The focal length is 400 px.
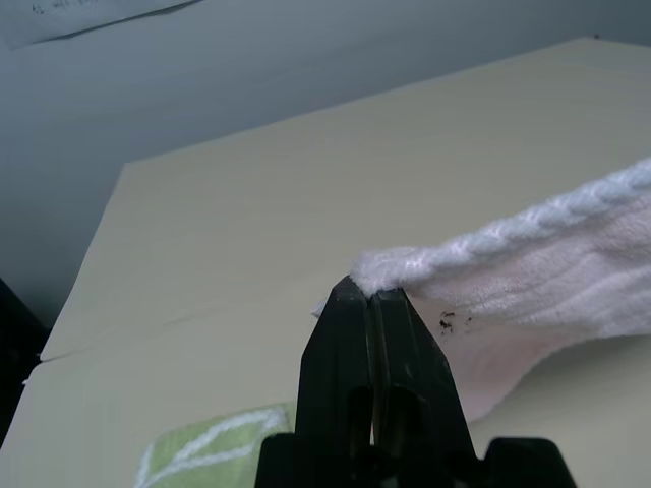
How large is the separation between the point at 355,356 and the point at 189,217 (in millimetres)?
608

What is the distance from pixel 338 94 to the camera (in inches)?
46.24

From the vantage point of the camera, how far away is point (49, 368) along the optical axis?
424 mm

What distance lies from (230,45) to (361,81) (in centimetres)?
38.2

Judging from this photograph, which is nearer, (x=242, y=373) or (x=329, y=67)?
(x=242, y=373)

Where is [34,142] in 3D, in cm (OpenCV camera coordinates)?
(-76.7, -27.8, 104.2)

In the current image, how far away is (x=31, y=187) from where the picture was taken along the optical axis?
3.635 feet

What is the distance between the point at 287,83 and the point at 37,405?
974 millimetres

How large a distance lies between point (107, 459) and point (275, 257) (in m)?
0.27

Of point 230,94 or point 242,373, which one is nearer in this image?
point 242,373

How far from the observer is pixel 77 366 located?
0.42 meters

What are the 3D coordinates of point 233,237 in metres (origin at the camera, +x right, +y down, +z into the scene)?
(-0.130, -0.015, 0.567)

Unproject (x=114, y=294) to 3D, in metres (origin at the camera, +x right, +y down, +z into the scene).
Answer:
(-0.271, 0.059, 0.511)

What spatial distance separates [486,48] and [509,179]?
870mm

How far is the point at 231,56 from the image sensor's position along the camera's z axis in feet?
3.43

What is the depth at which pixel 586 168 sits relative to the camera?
0.54m

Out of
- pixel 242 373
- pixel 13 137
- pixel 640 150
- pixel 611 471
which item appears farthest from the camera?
pixel 13 137

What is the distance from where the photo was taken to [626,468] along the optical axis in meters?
0.26

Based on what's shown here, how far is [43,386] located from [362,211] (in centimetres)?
41.8

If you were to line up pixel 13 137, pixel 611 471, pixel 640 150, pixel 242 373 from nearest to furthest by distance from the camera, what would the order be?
1. pixel 611 471
2. pixel 242 373
3. pixel 640 150
4. pixel 13 137

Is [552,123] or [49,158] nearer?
[552,123]

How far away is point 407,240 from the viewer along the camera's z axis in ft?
1.60

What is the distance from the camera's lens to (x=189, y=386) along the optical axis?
0.37 metres
